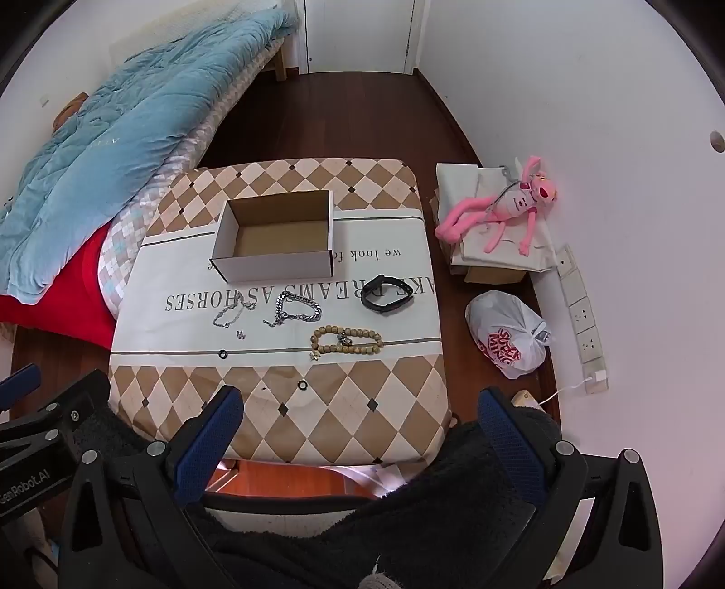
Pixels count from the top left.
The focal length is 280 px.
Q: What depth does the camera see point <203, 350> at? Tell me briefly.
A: Close to 15 in.
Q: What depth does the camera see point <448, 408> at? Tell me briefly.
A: Close to 14 in.
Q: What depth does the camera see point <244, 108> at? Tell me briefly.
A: Close to 55 in.
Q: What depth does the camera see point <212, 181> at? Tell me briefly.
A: Close to 20 in.
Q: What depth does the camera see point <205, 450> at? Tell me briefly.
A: Close to 3 in.
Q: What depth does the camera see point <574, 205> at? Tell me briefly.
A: Close to 23 in.
